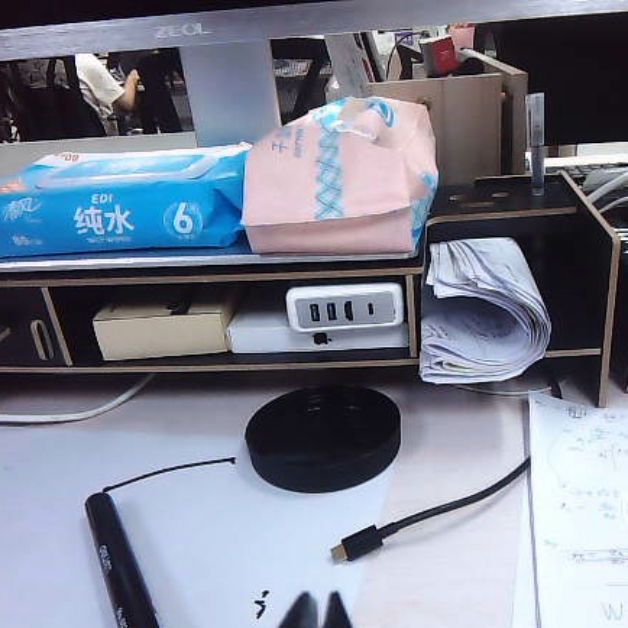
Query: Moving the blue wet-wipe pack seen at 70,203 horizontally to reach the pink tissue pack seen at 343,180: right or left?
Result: Right
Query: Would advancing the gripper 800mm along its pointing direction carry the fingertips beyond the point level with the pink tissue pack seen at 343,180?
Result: Yes
